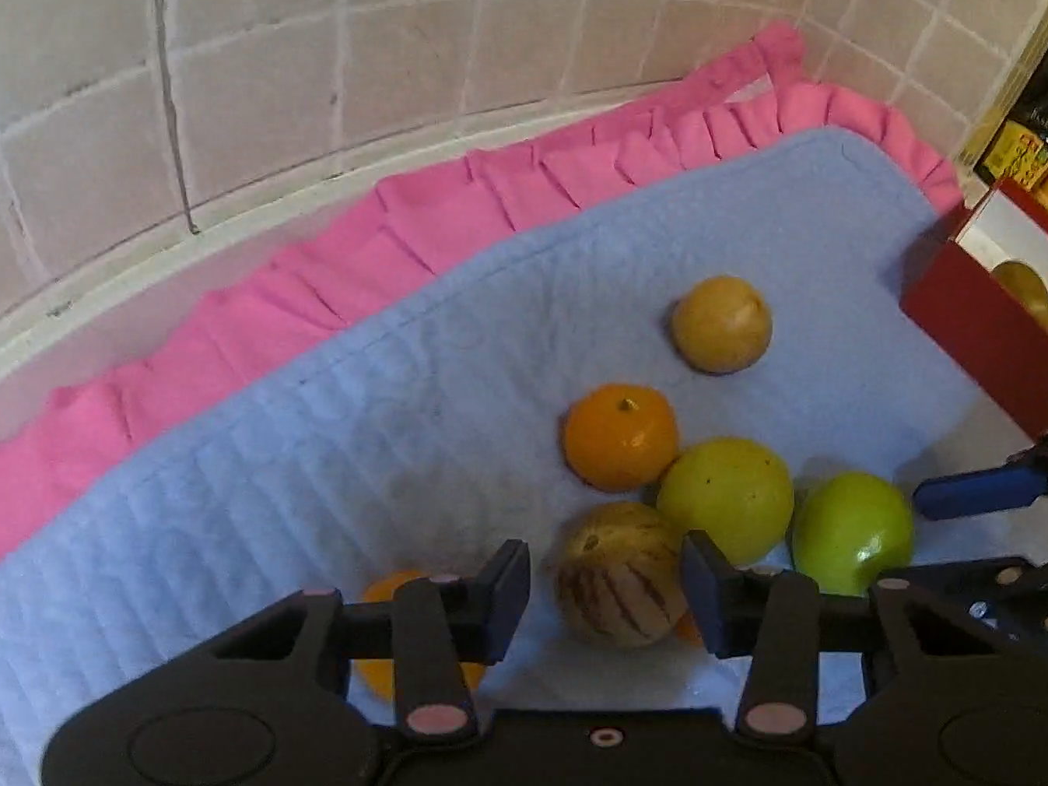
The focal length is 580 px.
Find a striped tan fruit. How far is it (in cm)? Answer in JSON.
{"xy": [618, 576], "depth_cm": 15.8}
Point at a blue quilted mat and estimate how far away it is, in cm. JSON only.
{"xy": [252, 475], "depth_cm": 17.4}
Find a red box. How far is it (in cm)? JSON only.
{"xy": [992, 327], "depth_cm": 30.1}
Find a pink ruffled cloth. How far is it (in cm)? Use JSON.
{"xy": [462, 210], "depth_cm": 26.9}
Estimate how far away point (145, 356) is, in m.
0.199
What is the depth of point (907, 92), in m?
0.413
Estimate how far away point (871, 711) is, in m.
0.057
